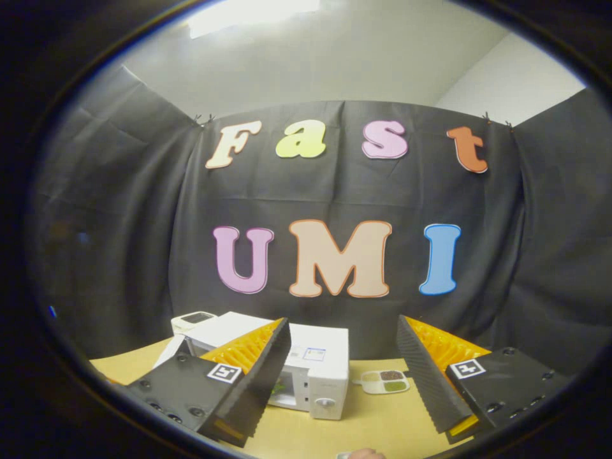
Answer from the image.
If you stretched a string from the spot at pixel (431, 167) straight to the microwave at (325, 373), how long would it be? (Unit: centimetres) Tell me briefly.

Straight line: 83.4 cm.

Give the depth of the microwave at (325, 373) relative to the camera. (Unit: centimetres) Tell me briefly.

30.8 cm, roughly.

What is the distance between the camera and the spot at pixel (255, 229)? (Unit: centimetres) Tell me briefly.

It's about 79.7 cm away.

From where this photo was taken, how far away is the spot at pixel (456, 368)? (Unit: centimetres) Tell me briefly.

About 4.9 cm.

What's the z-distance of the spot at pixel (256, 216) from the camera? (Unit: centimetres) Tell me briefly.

Close to 80.5 cm.

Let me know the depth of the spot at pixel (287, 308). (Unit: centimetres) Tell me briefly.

The camera is 72.3 cm from the spot at pixel (287, 308).

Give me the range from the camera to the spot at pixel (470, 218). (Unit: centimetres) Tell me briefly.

It's about 59.4 cm away.

